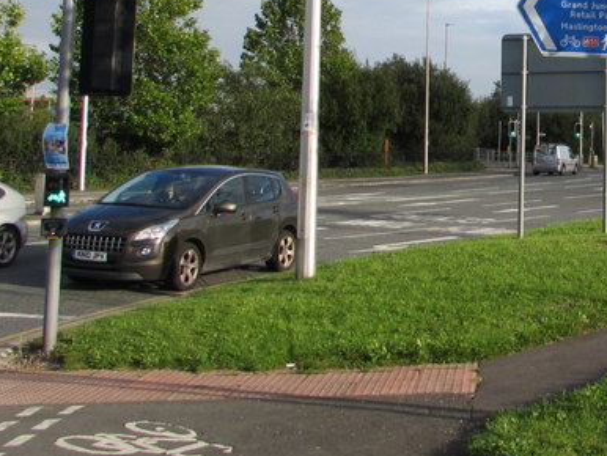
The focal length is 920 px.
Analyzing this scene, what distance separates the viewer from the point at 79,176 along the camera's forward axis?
3243cm

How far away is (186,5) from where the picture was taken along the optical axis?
118 ft

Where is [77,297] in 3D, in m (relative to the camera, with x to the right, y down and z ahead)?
(-2.67, 0.83, 10.86)

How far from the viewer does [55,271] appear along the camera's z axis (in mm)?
7522

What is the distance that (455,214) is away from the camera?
2461cm

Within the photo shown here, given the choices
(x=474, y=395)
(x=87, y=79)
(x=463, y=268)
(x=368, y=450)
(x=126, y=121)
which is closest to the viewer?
(x=368, y=450)

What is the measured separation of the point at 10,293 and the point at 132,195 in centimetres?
201

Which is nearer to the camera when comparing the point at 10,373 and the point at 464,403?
the point at 464,403

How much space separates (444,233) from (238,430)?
45.3ft

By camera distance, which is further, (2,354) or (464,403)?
(2,354)

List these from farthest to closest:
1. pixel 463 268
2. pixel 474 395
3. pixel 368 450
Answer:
pixel 463 268 > pixel 474 395 > pixel 368 450

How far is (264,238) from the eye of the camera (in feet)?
42.1

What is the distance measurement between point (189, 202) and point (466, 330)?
16.5 feet

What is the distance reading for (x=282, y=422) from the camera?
5769 millimetres

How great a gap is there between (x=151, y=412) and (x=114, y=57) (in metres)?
2.95

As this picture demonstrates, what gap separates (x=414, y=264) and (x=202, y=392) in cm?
519

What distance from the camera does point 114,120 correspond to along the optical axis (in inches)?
1438

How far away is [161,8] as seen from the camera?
117 feet

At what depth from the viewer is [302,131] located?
1087cm

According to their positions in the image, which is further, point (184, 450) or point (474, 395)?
point (474, 395)

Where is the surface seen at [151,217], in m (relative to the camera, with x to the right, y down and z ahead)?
(-1.84, -0.12, 11.12)

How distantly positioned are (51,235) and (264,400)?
244 cm

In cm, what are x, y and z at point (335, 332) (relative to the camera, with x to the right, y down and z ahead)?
(27, 88, 772)
